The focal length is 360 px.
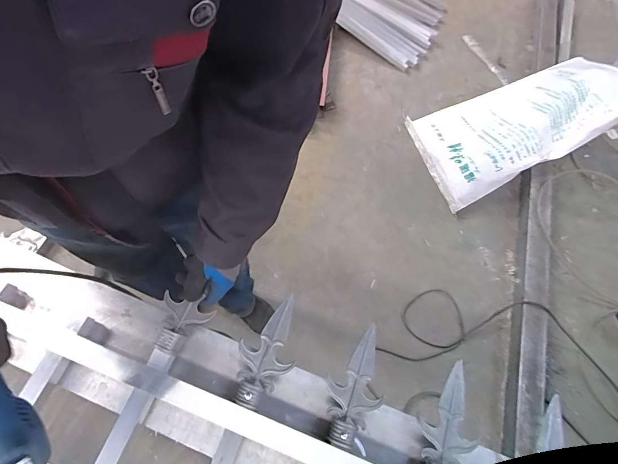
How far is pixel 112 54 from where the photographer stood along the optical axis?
0.185 meters

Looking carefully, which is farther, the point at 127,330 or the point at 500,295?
the point at 500,295

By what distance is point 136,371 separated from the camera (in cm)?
47.5

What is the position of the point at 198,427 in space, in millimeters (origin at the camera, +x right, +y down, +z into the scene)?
(-151, 267, 485)

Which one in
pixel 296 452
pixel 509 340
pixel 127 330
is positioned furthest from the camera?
pixel 509 340

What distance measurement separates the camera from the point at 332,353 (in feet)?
3.753

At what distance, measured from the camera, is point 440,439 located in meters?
0.477

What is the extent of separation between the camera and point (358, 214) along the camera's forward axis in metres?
1.320

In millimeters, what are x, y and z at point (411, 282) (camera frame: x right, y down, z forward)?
(349, 174, 1234)

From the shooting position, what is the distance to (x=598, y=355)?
1163 mm

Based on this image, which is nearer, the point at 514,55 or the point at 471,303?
the point at 471,303

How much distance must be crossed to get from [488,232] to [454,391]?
2.940 feet

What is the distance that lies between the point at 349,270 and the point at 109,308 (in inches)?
32.78

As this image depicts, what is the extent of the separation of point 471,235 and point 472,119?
1.522 ft

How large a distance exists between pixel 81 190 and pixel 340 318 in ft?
3.127

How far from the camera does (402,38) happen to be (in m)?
1.698

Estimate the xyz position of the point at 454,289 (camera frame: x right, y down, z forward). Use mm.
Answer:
(510, 200, 1265)

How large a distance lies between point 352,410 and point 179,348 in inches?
10.05

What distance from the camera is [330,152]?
149.9 cm

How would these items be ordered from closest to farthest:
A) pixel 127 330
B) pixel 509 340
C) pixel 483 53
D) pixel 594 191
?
1. pixel 127 330
2. pixel 509 340
3. pixel 594 191
4. pixel 483 53

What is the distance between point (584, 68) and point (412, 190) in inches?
26.73

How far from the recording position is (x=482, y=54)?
60.17 inches

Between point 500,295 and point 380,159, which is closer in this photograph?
point 500,295
